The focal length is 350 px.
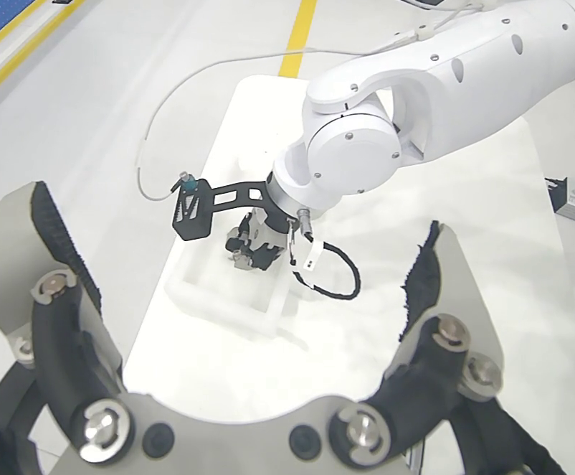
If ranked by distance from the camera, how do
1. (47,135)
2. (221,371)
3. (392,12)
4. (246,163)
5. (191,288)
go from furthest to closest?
(392,12)
(47,135)
(246,163)
(191,288)
(221,371)

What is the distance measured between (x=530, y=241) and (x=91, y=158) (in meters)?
1.517

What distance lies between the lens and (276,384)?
45.7 centimetres

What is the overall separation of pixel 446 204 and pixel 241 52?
1.633 meters

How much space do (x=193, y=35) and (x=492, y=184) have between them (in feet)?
6.245

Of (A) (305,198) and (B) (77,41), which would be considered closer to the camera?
(A) (305,198)

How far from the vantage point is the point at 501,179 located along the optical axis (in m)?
0.643

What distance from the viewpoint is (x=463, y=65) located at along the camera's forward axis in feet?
0.851

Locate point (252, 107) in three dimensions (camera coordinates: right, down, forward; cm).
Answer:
(-7.0, -26.9, 69.1)

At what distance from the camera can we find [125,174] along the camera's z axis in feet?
4.436

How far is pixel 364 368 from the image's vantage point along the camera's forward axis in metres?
0.476

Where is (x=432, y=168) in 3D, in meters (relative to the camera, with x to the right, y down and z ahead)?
(0.260, -0.125, 0.645)

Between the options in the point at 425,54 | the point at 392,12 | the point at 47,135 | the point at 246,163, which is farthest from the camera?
the point at 392,12

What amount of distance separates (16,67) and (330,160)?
2.318 meters

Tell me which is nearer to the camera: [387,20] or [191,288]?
[191,288]

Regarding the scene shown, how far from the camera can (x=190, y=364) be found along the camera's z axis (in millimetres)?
456

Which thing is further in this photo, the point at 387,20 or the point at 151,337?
the point at 387,20

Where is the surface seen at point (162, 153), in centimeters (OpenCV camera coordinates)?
(-54.4, -36.3, 142.0)

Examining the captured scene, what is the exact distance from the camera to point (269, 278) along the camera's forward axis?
20.44 inches

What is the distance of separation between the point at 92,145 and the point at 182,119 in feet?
1.423

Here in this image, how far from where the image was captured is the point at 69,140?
142.3cm

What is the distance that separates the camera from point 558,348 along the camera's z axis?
0.509 metres

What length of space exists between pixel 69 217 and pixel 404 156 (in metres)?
1.324
